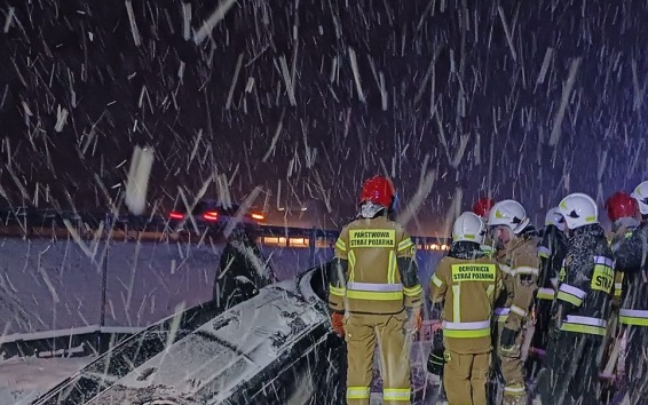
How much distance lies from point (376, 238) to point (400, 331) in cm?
76

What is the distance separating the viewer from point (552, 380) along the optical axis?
20.2ft

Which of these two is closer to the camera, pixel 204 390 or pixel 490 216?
pixel 204 390

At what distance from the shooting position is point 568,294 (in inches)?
243

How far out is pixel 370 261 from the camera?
6.27 metres

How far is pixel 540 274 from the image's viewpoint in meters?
7.68

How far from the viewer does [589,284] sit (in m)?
6.14

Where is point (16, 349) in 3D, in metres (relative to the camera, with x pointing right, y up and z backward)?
(-3.58, -1.74, -9.62)

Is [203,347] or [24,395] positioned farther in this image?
[24,395]

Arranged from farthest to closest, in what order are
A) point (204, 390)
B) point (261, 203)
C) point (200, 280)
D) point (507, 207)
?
point (261, 203), point (200, 280), point (507, 207), point (204, 390)

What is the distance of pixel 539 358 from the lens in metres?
7.89

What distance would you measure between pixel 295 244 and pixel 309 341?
24.8 ft

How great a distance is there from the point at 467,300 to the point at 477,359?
1.70 ft

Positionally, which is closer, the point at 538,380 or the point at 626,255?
the point at 626,255

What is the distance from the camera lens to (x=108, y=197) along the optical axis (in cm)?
2327

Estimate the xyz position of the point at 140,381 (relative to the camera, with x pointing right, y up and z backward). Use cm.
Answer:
(-127, -125, -561)

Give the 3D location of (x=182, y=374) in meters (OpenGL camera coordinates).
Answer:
(-0.99, -1.22, -5.68)

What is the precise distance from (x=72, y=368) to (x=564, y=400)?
5704 millimetres

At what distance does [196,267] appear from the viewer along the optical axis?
12961 mm

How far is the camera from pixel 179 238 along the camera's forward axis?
41.4ft

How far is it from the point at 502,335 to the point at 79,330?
5.17 m

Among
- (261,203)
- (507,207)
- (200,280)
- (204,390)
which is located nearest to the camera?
(204,390)

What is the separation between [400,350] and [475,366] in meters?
0.70
